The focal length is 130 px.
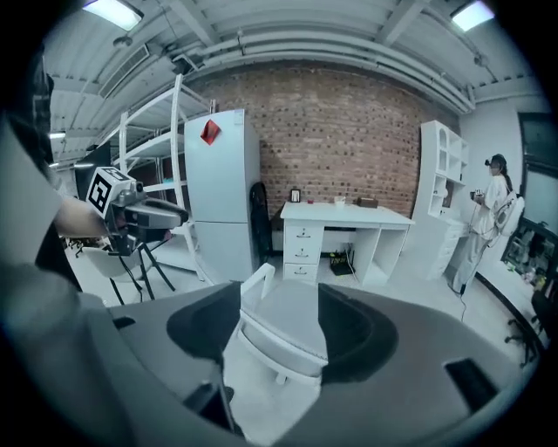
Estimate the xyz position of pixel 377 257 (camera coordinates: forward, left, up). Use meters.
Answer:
(1.323, -1.192, -0.429)

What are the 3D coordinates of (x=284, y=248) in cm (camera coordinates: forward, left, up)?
(111.0, -5.4, -23.3)

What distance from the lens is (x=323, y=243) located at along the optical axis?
154.6 cm

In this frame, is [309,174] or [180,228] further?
[309,174]

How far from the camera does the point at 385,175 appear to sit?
1.270 meters

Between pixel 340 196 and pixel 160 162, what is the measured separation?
2443mm

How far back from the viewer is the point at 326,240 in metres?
1.505

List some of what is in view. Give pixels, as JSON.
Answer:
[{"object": "chair", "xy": [288, 323]}]

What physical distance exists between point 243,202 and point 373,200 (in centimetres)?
130.8

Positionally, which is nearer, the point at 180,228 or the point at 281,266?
the point at 180,228

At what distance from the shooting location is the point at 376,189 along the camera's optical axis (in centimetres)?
134.2

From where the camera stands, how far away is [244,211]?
961mm

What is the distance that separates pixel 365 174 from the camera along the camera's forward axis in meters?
1.304

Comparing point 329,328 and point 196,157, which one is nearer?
point 329,328

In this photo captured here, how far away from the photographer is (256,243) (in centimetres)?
118.7

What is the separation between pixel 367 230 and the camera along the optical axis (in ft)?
3.795

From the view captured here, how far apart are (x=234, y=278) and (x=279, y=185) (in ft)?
3.601

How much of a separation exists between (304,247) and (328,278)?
55.4 centimetres
